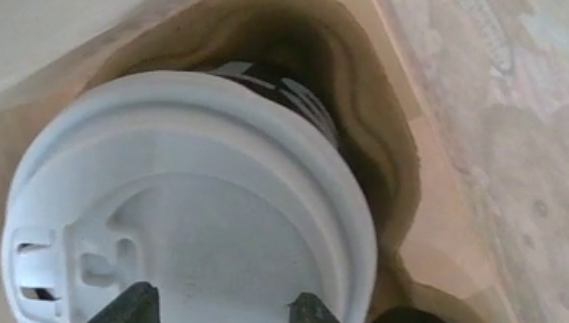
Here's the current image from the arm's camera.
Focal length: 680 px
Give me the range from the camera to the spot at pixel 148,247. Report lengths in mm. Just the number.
149
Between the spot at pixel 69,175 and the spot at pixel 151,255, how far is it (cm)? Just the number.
2.5
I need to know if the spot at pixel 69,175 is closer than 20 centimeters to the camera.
yes
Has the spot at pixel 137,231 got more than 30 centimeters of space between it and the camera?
no
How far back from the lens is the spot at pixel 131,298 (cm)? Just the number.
13.1
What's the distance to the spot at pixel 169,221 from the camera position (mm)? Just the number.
148
